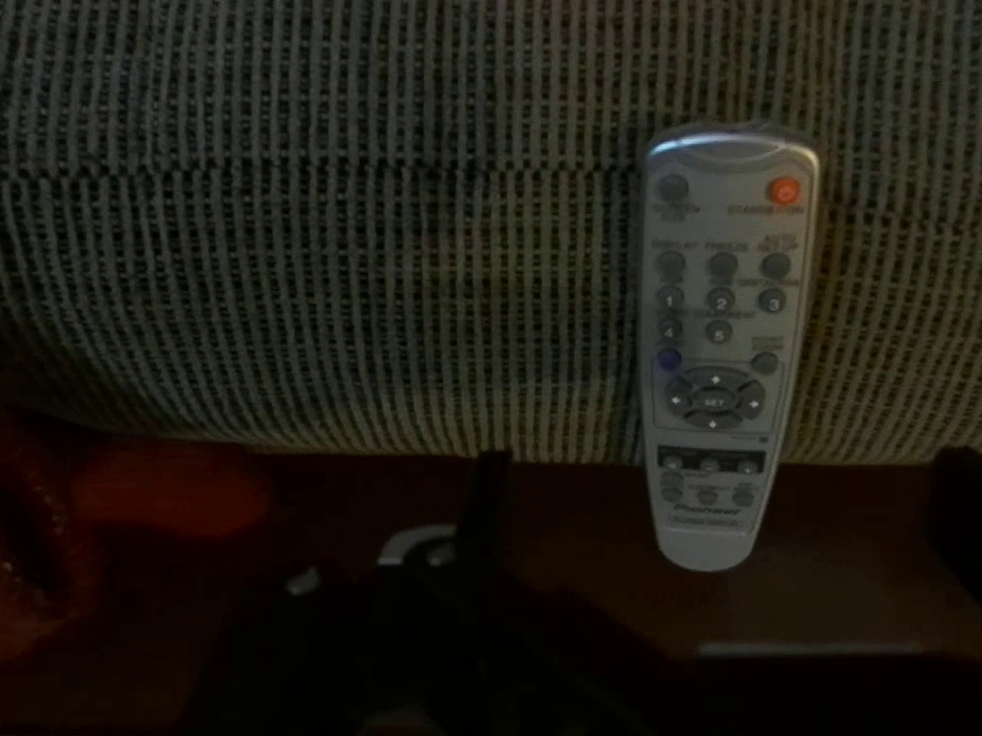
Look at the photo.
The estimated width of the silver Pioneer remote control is 4.6 cm.
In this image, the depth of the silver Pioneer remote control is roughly 19.4 cm.
